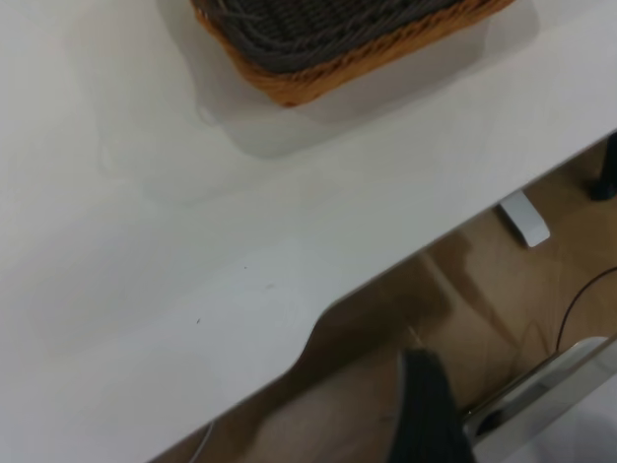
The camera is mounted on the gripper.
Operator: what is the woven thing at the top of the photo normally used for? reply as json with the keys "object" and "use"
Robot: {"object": "basket", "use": "holding or carrying small items"}
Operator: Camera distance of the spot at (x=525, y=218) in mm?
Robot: Approximately 1272 mm.
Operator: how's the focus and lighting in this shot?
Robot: it's a bit soft and dim, and the dark thing at the bottom edge is quite blurry.
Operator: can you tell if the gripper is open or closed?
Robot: no, not enough of the gripper is clearly visible to tell whether it's open or closed.
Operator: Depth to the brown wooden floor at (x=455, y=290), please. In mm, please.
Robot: It's 1218 mm away.
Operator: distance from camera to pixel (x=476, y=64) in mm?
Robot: Around 519 mm.
